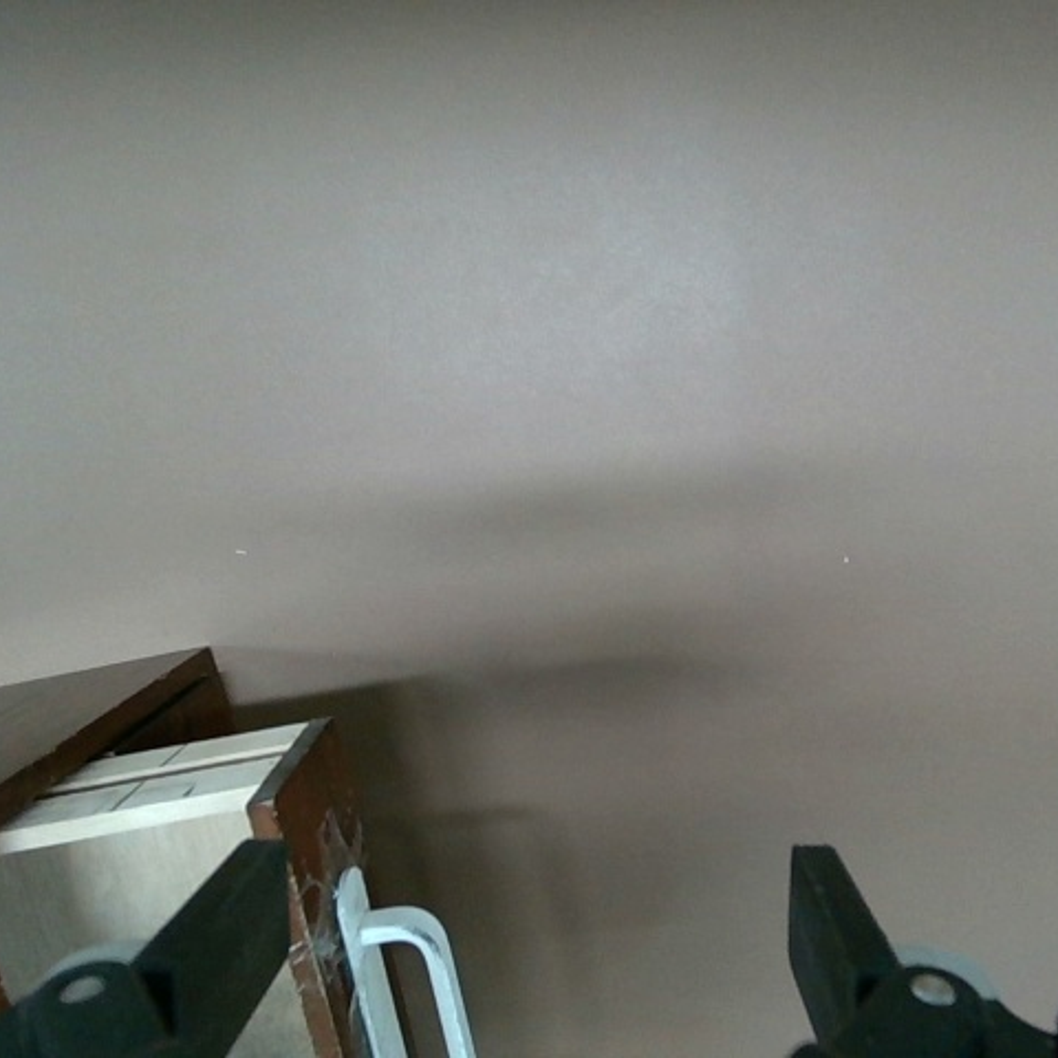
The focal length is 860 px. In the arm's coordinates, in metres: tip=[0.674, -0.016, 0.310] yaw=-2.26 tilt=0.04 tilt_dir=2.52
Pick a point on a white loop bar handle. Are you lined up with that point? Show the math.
White loop bar handle: pixel (364, 926)
Going straight down, the gripper lands at: (567, 520)
Gap right in the picture ≈ -0.080 m
Gap up in the picture ≈ -0.137 m
Picture right, in the arm's axes = (cos(yaw), sin(yaw)) = (cos(-2.26), sin(-2.26)) = (-0.636, -0.772)
Picture up, in the arm's axes = (-sin(yaw), cos(yaw)) = (0.772, -0.636)
Move = gap right · picture right + gap up · picture up = -0.080 · (-0.636, -0.772) + (-0.137) · (0.772, -0.636) = (-0.055, 0.149) m
Goal = tip + move = (0.674, -0.016) + (-0.055, 0.149) = (0.619, 0.133) m
Length of the move = √((-0.055)² + 0.149²) = 0.159 m
Lined up (within 0.02 m)? 0.159 ≥ 0.02, so no
